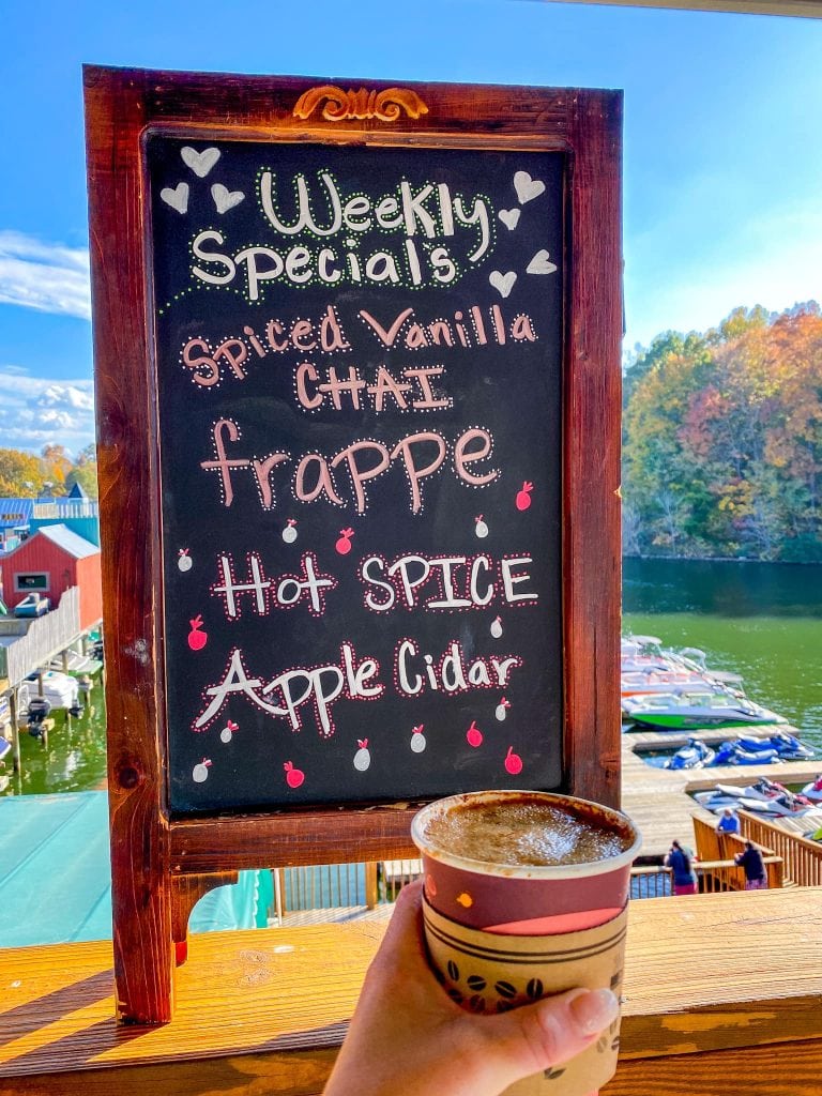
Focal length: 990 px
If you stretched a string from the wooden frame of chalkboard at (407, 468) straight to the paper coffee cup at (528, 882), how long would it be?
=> 0.312 meters
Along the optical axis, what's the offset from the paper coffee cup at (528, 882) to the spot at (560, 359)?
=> 0.258 meters
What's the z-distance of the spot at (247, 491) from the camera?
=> 0.633 meters
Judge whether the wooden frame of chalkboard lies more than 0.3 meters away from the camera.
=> yes
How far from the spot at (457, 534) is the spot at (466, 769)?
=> 0.157 meters
